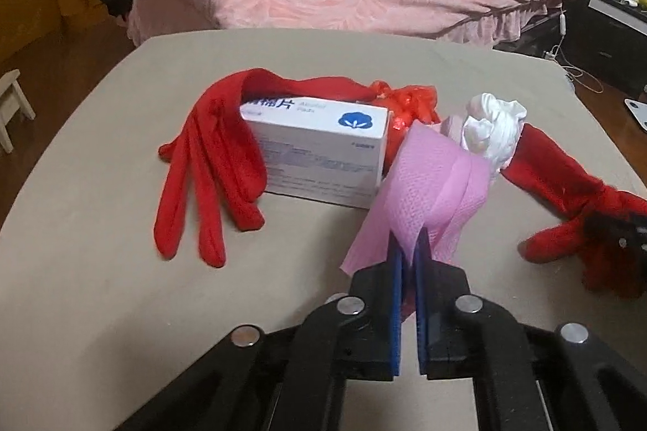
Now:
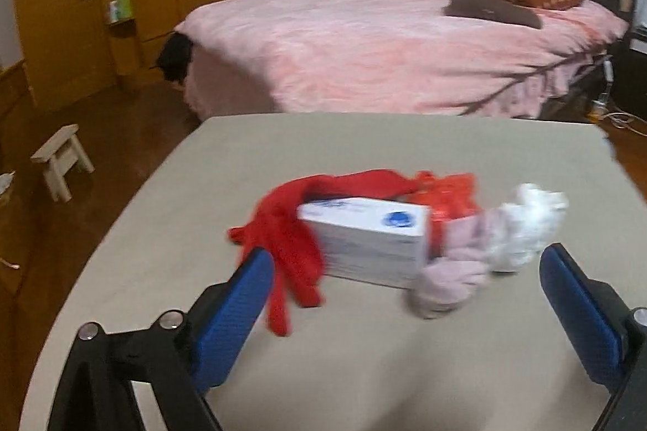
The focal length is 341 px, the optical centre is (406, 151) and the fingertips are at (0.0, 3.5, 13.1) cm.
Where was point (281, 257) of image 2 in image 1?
[215, 167]
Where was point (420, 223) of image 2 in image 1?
[379, 124]
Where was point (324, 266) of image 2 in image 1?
[267, 181]
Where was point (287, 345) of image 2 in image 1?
[222, 276]
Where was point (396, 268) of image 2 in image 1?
[351, 181]
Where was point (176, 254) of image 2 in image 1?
[103, 184]
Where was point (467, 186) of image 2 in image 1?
[428, 97]
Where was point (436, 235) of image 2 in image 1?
[395, 146]
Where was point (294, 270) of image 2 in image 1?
[230, 185]
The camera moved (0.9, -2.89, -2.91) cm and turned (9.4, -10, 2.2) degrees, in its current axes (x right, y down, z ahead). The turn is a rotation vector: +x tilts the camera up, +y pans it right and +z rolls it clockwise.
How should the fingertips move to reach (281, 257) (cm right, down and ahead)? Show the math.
Match in image 1: (215, 167)
Lens distortion: too large to triangulate
Depth by eye ~ 19.8 cm
Right of the camera ~ -7.9 cm
Down from the camera ~ 6.7 cm
From the fingertips = (right, down, depth) - fingertips = (-7.9, 6.7, 19.8) - (0.0, 3.5, 13.1) = (-7.9, 3.2, 6.7) cm
Between the fingers? no
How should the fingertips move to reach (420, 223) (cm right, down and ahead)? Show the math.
Match in image 1: (379, 124)
Lens distortion: small
Corrected for the turn = (379, 124) rotated by (-9.4, 10, -2.2) degrees = (439, 180)
Disparity in y = 180 - 223 = -43 px
Pixels from centre = 180 - 151 = 29 px
Depth = (focal length * move down - pixels from centre * move ahead) / disparity = (341 * (-2.89) - 29 * (-2.91)) / (-43) = (-985.49 - (-84.39)) / (-43) = -901.1 / (-43) = 21.0 cm
Right of the camera = (x - centre x) * depth / focal length = (420 - 406) * 21.0 / 341 = 0.9 cm
Down from the camera = (y - centre y) * depth / focal length = (223 - 151) * 21.0 / 341 = 4.4 cm
From the fingertips = (right, down, depth) - fingertips = (0.9, 4.4, 21.0) - (0.0, 3.5, 13.1) = (0.9, 0.9, 7.9) cm
Between the fingers? no
